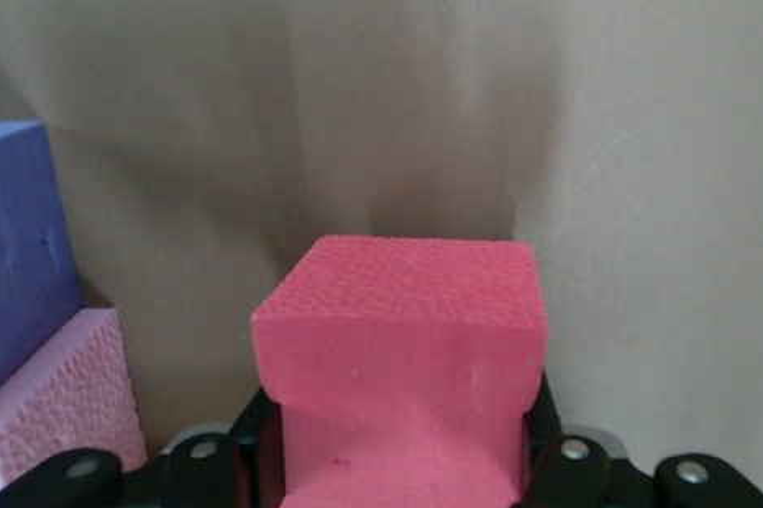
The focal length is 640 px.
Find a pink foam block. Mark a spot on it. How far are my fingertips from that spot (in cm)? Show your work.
Where the fingertips would meet: at (408, 415), depth ≈ 16.4 cm
Pink foam block: at (401, 348), depth ≈ 12.5 cm
Forward = object depth - fingertip depth = 12.5 - 16.4 = -3.9 cm
Right of the fingertips ≈ 0.1 cm
Down from the fingertips ≈ -2.8 cm
Straight-line distance = √(forward² + right² + down²) = √((-3.9)² + 0.1² + (-2.8)²) = 4.8 cm
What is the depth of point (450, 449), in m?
0.130
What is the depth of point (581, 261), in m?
0.199
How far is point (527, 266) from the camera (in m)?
0.154
